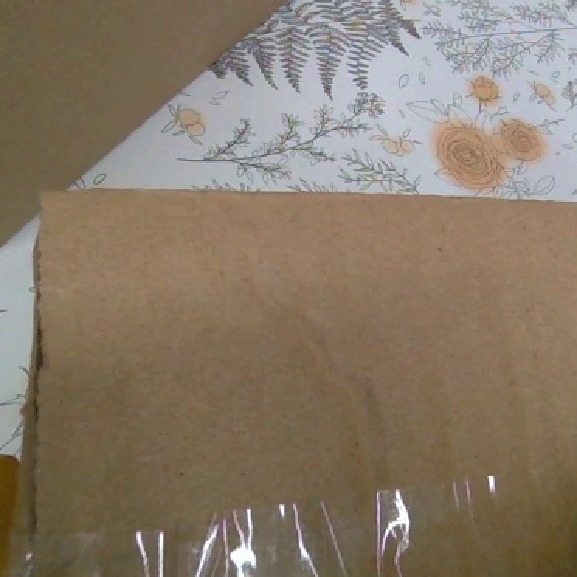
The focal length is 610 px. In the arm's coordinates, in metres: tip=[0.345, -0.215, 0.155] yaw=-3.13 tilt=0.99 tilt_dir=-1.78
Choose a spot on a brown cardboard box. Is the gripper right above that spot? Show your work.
Brown cardboard box: pixel (326, 335)
Where the gripper would land: (327, 479)
Offset right in the image ≈ -0.007 m
Offset up in the image ≈ 0.016 m
Image right, in the arm's axes = (cos(yaw), sin(yaw)) = (cos(-3.13), sin(-3.13)) = (-1.000, -0.012)
Image up, in the arm's axes = (-sin(yaw), cos(yaw)) = (0.012, -1.000)
Move = offset right * image right + offset up * image up = -0.007 * (-1.000, -0.012) + 0.016 * (0.012, -1.000) = (0.007, -0.016) m
New position = tip + move = (0.345, -0.215) + (0.007, -0.016) = (0.352, -0.231) m
Length of the move = sqrt(0.007^2 + (-0.016)^2) = 0.017 m
Lined up (within 0.02 m)? 0.017 < 0.02, so yes
